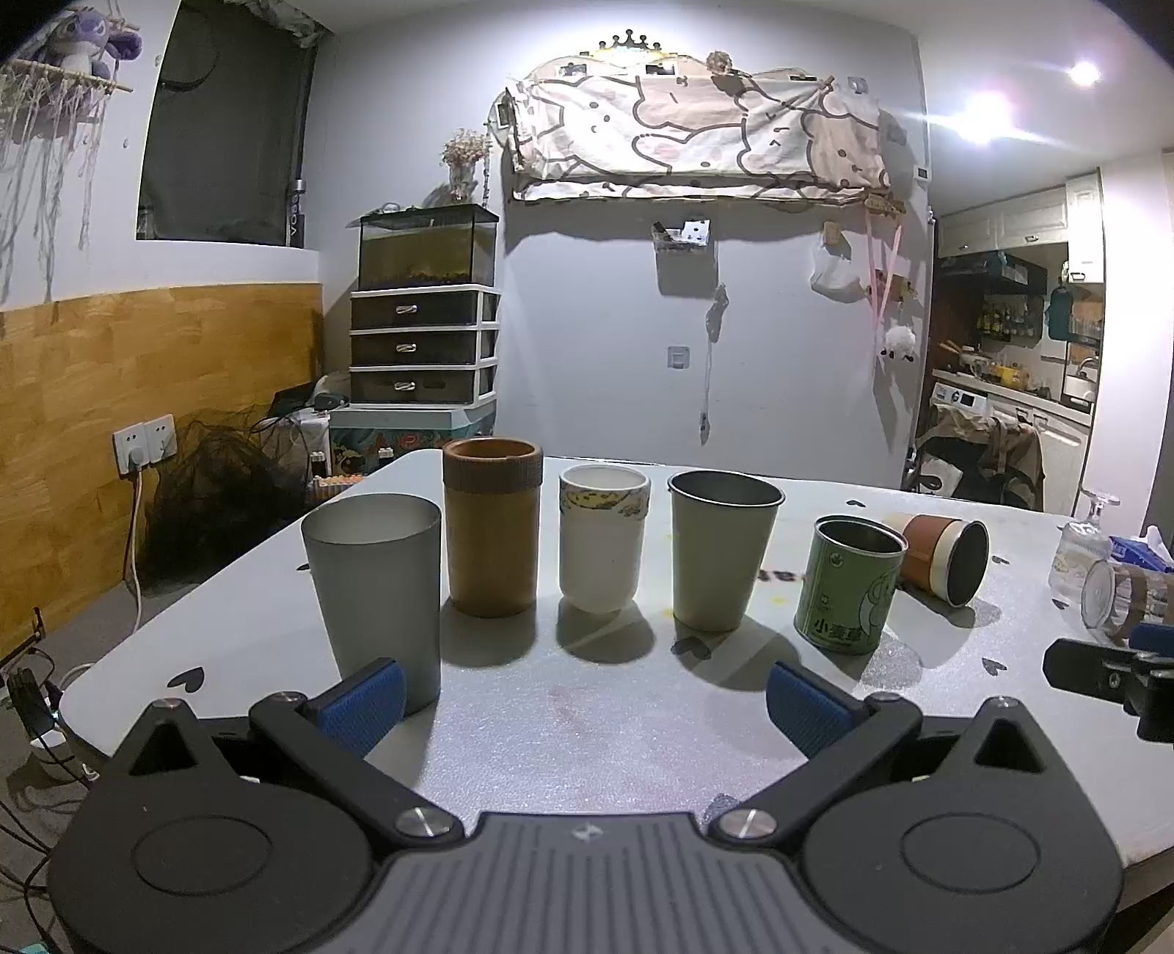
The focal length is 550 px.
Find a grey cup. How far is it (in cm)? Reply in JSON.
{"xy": [723, 514], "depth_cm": 34.2}
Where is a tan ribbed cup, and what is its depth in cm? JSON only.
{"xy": [491, 475], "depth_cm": 35.5}
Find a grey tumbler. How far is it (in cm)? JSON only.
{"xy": [373, 548], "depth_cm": 24.0}
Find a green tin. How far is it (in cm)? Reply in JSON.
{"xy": [853, 564], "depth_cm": 33.7}
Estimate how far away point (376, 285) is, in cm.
114.6
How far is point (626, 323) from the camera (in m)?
1.28
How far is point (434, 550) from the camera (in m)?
0.27
